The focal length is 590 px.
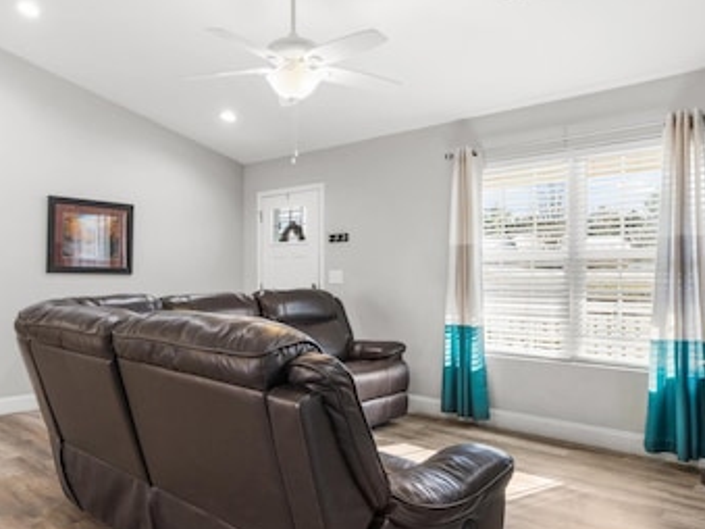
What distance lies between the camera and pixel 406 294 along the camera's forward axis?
552 cm

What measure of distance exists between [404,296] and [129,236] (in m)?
2.85

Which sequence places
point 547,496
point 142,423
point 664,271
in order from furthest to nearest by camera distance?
point 664,271 → point 547,496 → point 142,423

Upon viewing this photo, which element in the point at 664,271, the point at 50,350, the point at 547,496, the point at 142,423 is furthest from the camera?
the point at 664,271

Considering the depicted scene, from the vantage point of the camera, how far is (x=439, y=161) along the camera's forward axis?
5323 mm

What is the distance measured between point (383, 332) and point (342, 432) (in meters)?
4.27

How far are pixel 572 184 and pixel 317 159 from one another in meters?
2.75

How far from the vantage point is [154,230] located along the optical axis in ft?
20.4

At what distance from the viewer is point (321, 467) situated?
4.69ft

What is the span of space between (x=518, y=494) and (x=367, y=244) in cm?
305

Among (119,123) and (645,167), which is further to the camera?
(119,123)

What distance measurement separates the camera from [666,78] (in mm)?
4144

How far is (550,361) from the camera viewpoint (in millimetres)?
4603

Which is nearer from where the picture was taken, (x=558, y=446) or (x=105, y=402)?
(x=105, y=402)

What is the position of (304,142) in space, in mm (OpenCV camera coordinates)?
(-509, -1246, 6213)

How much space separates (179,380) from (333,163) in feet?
15.3

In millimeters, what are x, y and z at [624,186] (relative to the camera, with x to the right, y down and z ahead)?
(1919, -539, 4315)

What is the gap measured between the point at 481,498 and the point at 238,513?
29.0 inches

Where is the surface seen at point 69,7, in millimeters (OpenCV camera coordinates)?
(-2077, -1867, 4368)

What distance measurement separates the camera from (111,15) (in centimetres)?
439

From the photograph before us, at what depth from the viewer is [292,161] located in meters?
6.57

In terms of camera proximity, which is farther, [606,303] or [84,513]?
[606,303]

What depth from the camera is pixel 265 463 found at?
1.54 meters
